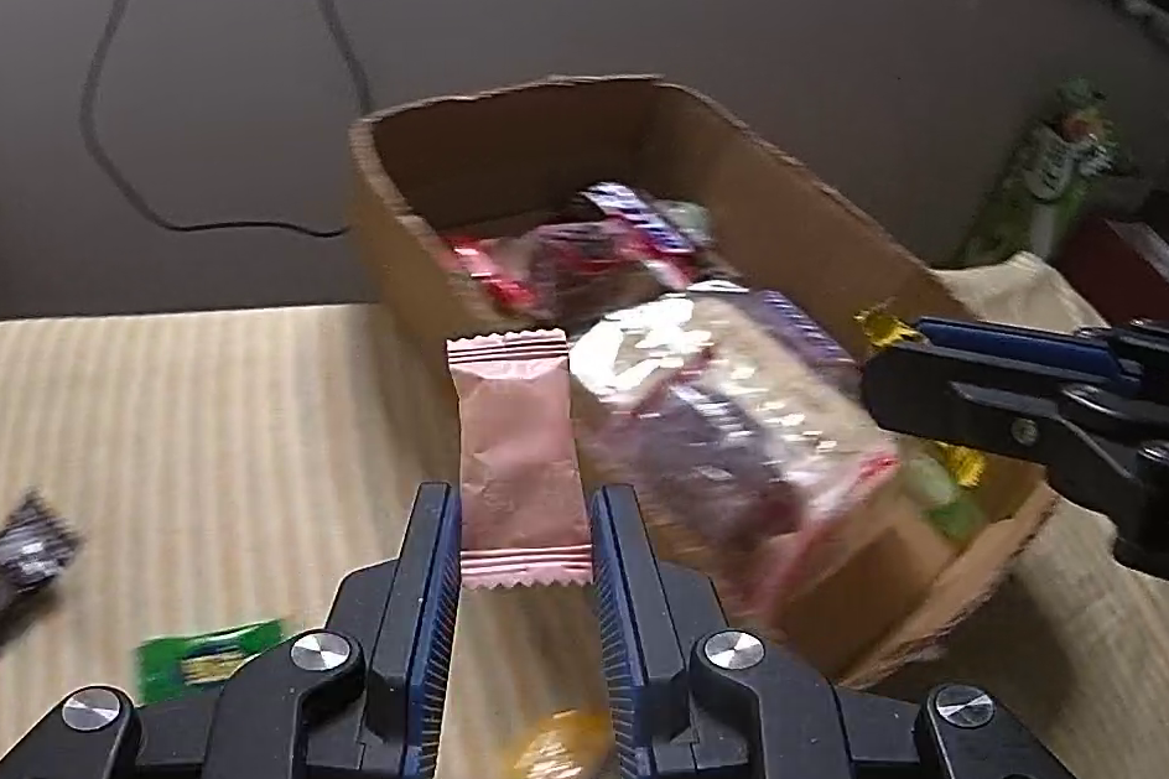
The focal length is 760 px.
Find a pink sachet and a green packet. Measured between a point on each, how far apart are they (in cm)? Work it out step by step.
Pink sachet: pixel (524, 518), depth ≈ 12.1 cm
Green packet: pixel (186, 664), depth ≈ 17.0 cm
Difference across the image ≈ 10.6 cm
Depth difference = 17.0 − 12.1 = 4.9 cm
Straight-line distance = √(difference across the image² + depth difference²) = √(10.6² + 4.9²) = 11.7 cm
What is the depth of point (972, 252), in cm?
86.4
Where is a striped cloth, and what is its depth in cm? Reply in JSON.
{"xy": [296, 440], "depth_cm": 23.9}
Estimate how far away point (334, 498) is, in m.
0.226
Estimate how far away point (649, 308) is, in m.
0.263
